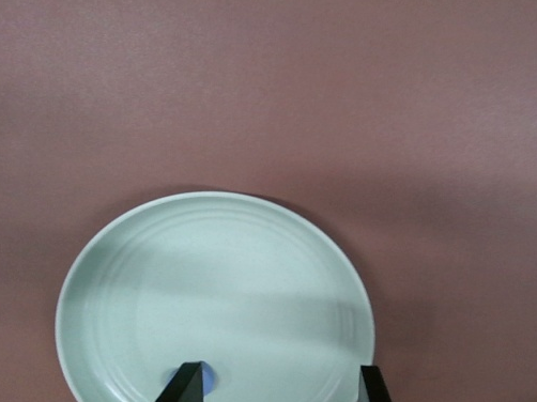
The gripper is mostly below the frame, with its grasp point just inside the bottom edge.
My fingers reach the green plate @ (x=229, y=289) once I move 2 inches to the left, 1 inch up and 5 inches forward.
